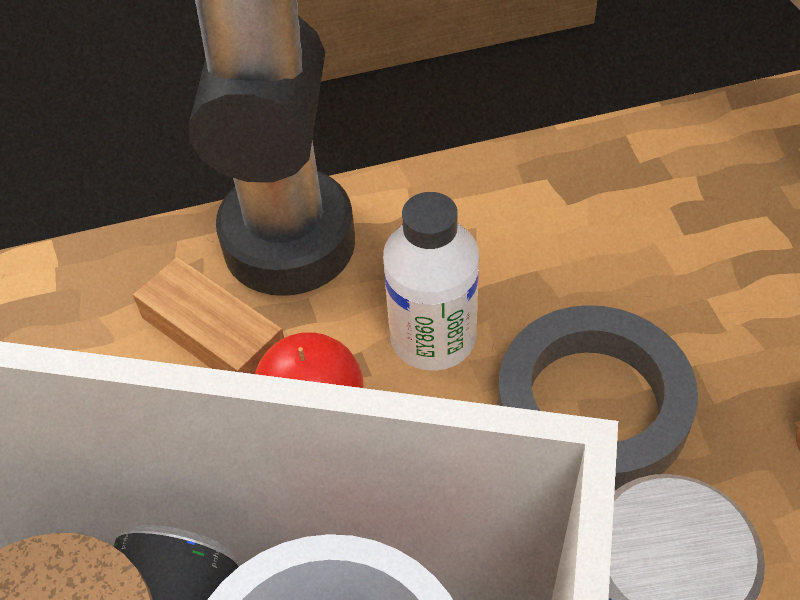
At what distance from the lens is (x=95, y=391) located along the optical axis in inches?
14.90

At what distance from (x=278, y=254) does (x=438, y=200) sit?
133mm

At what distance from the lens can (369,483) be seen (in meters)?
0.401

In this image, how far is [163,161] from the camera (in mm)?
1796

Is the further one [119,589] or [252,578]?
[119,589]

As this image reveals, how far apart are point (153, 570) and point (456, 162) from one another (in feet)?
1.352

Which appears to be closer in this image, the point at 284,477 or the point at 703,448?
the point at 284,477

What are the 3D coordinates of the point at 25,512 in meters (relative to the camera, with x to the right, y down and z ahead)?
(-0.181, 0.102, 0.492)

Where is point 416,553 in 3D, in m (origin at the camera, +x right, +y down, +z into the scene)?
(0.007, 0.111, 0.449)

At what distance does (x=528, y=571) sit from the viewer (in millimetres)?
443

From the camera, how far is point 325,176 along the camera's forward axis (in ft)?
2.232

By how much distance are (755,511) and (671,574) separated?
155mm

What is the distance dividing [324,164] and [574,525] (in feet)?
4.816

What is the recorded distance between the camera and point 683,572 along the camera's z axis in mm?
432

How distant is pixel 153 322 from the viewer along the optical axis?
0.650m

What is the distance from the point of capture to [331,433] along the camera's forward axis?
1.222 ft

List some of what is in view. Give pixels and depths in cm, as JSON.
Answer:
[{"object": "bottle", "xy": [431, 284], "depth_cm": 56.1}]

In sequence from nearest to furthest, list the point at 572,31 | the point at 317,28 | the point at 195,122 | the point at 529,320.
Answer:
1. the point at 195,122
2. the point at 529,320
3. the point at 317,28
4. the point at 572,31
